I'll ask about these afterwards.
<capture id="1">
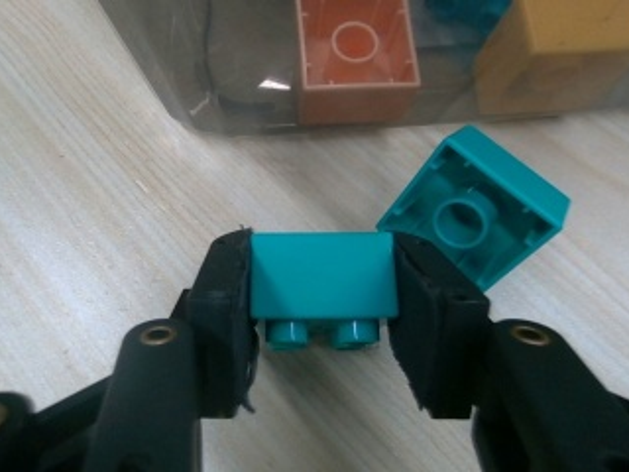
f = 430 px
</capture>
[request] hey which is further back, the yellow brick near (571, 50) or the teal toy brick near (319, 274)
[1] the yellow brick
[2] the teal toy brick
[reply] [1] the yellow brick
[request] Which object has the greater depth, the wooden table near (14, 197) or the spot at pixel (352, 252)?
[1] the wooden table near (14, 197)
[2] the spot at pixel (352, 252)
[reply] [1] the wooden table near (14, 197)
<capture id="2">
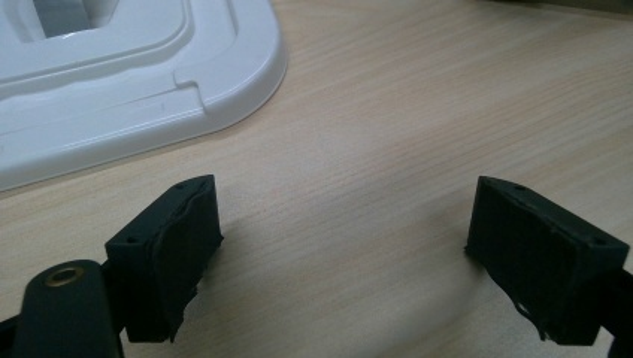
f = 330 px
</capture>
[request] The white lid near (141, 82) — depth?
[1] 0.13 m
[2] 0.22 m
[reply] [1] 0.13 m
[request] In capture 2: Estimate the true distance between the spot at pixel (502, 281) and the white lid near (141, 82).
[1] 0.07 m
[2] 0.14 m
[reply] [2] 0.14 m
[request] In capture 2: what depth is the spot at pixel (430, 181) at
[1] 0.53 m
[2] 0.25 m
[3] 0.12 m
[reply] [3] 0.12 m
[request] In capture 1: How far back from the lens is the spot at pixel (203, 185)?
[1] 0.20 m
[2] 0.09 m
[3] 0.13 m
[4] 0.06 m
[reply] [3] 0.13 m
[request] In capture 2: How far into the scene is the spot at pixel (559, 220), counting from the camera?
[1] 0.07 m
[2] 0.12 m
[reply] [1] 0.07 m
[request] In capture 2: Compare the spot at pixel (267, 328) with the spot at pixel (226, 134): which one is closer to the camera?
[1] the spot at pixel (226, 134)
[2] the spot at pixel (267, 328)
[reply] [2] the spot at pixel (267, 328)
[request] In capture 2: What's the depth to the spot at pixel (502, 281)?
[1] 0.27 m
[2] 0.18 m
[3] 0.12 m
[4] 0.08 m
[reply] [4] 0.08 m
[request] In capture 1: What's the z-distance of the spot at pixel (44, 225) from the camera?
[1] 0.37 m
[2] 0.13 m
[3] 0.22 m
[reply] [2] 0.13 m
